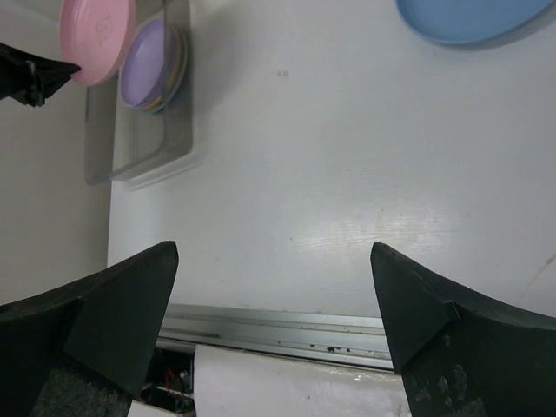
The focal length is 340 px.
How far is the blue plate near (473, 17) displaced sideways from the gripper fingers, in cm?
22.2 cm to the right
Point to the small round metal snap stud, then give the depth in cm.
I can't find the small round metal snap stud in this picture.
